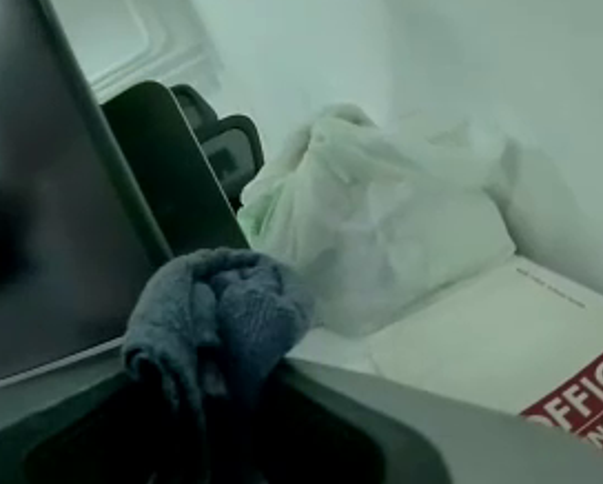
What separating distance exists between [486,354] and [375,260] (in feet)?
0.330

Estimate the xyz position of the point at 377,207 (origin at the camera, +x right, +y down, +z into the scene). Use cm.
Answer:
(6.2, -2.7, 27.3)

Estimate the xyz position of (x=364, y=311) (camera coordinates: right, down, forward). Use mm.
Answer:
(50, 55, 272)

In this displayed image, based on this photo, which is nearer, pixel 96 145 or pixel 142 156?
pixel 96 145

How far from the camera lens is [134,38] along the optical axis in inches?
89.00

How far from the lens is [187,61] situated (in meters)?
2.697

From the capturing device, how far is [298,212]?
1.006 feet

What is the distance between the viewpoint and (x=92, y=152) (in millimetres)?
122

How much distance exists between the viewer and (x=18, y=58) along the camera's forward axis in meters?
0.100

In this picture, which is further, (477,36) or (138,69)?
(138,69)

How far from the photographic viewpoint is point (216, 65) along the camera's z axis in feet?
9.081

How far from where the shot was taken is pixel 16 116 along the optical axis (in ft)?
0.352

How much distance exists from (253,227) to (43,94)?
27.4 centimetres

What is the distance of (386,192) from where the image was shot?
27.7 centimetres

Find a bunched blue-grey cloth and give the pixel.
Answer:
(211, 356)

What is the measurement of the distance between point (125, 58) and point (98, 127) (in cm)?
298.4

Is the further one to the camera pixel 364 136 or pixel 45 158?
pixel 364 136

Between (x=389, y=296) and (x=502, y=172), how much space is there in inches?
5.33
